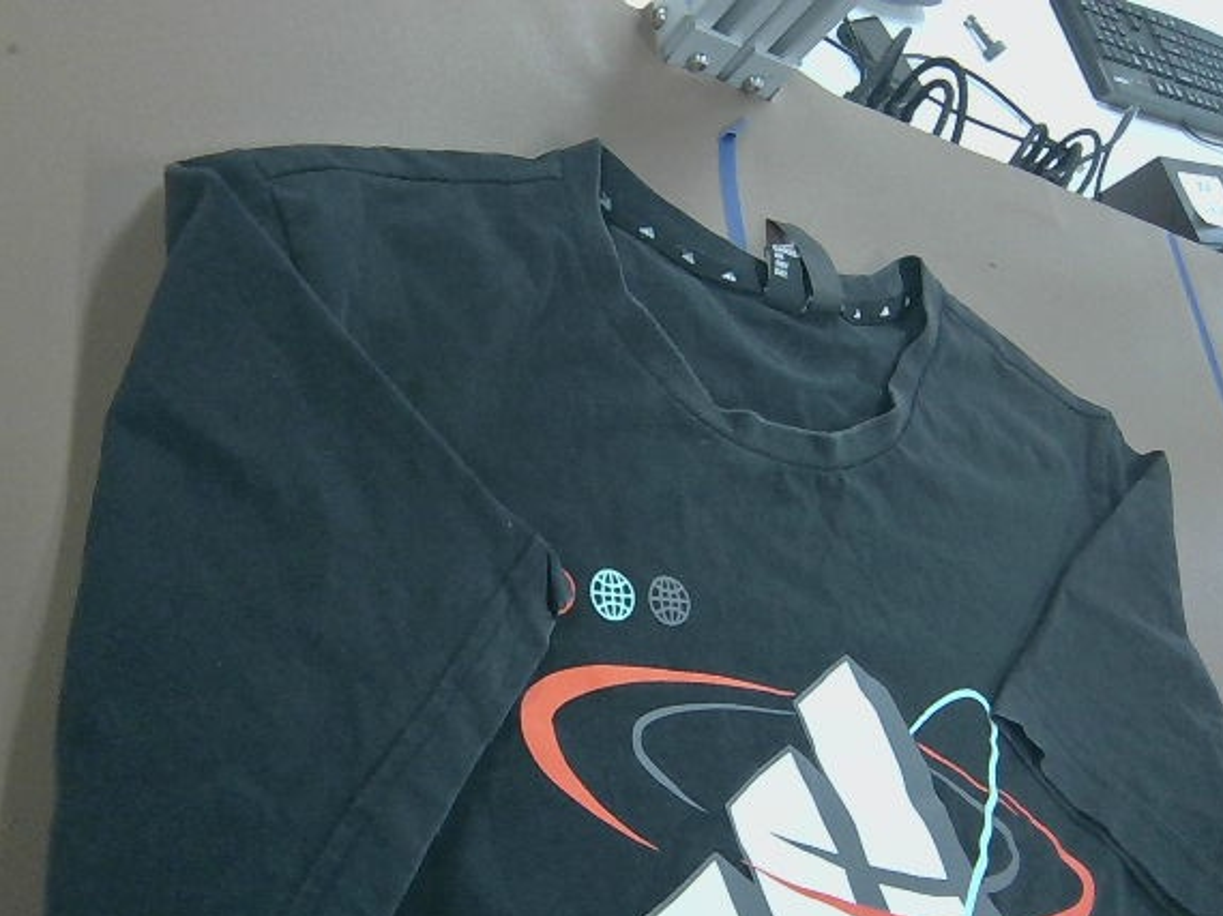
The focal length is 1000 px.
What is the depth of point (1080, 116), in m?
0.907
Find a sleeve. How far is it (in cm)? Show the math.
Location: (312, 631)
Endpoints: (79, 590), (532, 668)
Span in the image = √((532 − 79)² + (668 − 590)²) = 460 px
True span ≈ 12.8 cm
Depth = focal length × true span / span in the image = 1000 × 12.8 / 460 = 27.8 cm
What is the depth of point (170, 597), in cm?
25.6
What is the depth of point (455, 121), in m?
0.373
